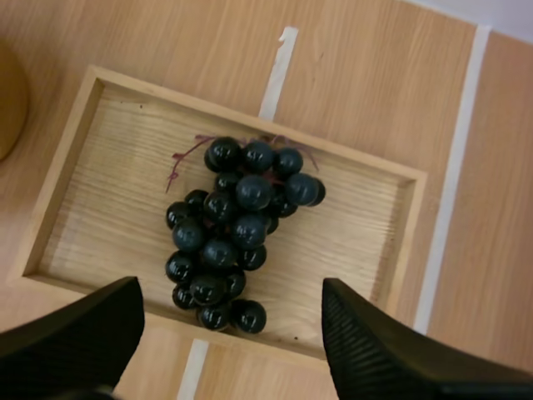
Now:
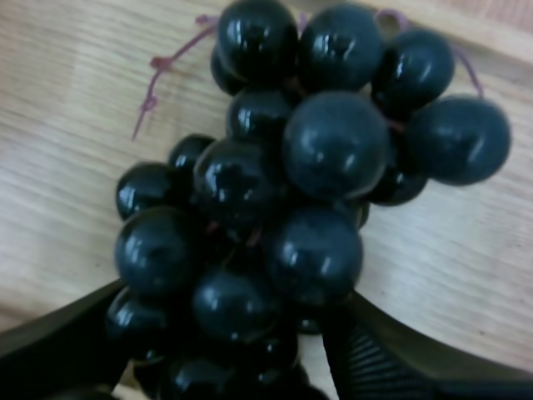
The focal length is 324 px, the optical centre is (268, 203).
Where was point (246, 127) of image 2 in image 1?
[221, 186]
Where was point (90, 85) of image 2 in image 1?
[141, 167]
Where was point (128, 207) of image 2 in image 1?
[171, 221]
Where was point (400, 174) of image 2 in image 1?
[286, 204]
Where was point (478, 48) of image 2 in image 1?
[321, 150]
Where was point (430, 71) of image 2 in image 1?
[292, 163]
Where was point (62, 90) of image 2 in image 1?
[126, 169]
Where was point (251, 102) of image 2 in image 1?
[224, 176]
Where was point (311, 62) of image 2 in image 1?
[246, 161]
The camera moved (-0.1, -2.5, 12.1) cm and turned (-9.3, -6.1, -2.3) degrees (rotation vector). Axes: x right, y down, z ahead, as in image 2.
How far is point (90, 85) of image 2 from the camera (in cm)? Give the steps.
Same point in image 1: (141, 167)
Lens distortion: small
Without the rotation = (141, 167) rotated by (9.3, 6.1, 2.3) degrees = (179, 110)
Parallax in x = 179 - 90 = 89 px
Pixels from centre = 179 - 268 = -89 px
Depth = (focal length * move right - pixels from centre * move ahead) / parallax = (324 * (-0.1) - (-89) * 12.1) / 89 = (-32.4 - (-1076.9)) / 89 = 1044.5 / 89 = 11.7 cm
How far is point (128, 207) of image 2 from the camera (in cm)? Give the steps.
Same point in image 1: (171, 221)
Lens distortion: small
Without the rotation = (171, 221) rotated by (9.3, 6.1, 2.3) degrees = (208, 165)
Parallax in x = 208 - 128 = 80 px
Pixels from centre = 208 - 268 = -60 px
Depth = (focal length * move right - pixels from centre * move ahead) / parallax = (324 * (-0.1) - (-60) * 12.1) / 80 = (-32.4 - (-726)) / 80 = 693.6 / 80 = 8.7 cm
